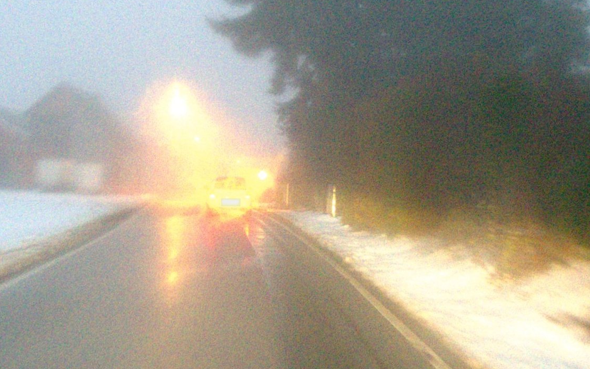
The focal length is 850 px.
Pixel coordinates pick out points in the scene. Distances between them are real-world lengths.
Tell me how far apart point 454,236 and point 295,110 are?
95.6 feet

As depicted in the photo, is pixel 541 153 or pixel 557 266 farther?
pixel 557 266

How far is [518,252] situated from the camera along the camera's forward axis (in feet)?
35.5

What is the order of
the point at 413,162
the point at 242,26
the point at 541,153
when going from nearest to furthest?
the point at 541,153, the point at 413,162, the point at 242,26

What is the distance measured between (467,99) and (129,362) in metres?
7.30

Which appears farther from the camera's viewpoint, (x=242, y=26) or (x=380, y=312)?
(x=242, y=26)

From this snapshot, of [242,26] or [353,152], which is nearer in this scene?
[353,152]

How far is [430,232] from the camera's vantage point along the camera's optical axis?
557 inches

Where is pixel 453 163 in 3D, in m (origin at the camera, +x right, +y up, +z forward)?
(2.68, 0.34, 14.34)

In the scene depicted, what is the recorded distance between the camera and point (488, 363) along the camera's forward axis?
23.3 feet

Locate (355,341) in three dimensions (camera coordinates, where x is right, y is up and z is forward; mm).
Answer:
(569, -1405, 7982)

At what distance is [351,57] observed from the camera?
1362 inches

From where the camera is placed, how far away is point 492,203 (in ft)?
36.6

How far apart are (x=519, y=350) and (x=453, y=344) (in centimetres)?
60

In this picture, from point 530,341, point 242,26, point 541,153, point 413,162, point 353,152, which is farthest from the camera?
point 242,26

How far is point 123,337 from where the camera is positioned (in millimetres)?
7982

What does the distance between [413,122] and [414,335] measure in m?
6.18

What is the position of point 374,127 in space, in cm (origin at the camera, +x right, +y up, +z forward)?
(168, 115, 1793)

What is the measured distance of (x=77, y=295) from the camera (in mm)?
10294

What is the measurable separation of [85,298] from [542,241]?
579cm

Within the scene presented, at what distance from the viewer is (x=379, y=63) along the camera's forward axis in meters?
36.3

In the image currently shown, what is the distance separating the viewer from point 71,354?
23.3ft

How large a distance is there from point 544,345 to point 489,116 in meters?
3.25
